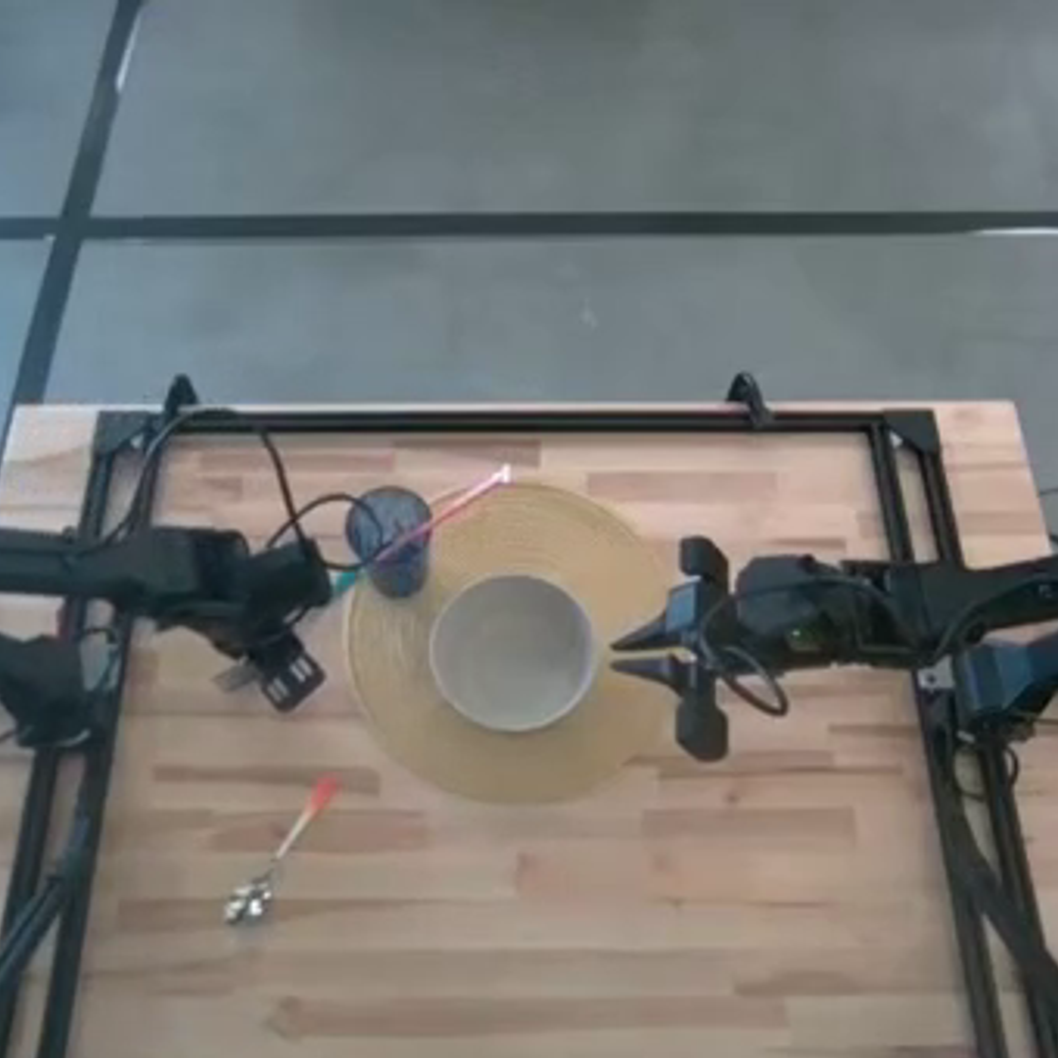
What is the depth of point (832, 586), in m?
0.702
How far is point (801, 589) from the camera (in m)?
0.713
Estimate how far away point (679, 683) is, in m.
0.828
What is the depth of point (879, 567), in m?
0.767
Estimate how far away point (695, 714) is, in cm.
79.1
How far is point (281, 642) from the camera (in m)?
0.979
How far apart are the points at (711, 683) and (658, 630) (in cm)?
6.7
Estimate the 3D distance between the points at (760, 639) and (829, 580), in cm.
10.2
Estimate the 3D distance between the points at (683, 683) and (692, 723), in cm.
4.6
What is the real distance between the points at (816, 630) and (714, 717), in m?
0.122
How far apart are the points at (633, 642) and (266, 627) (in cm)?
35.0
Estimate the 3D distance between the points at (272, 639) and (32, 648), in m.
0.217
